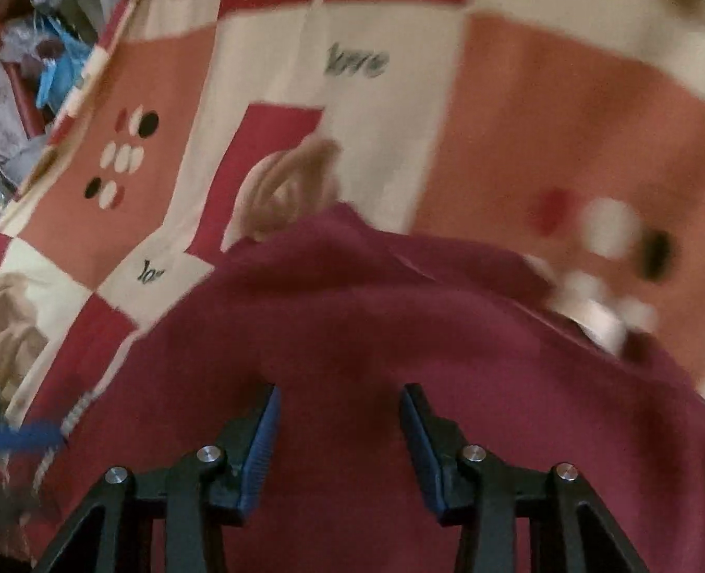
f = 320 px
depth to pixel (519,280) = 17.2 centimetres
distance camera to pixel (442,361) = 12.8 centimetres
depth of pixel (518,269) = 17.5 centimetres
point-to-point distance pixel (412,512)–pixel (519,280) = 13.7 centimetres
pixel (68,220) camera range = 29.7 centimetres
camera-nearest of pixel (412,512) and pixel (311,99) = pixel (412,512)
distance between pixel (442,361) and pixel (66,366) = 31.9 centimetres
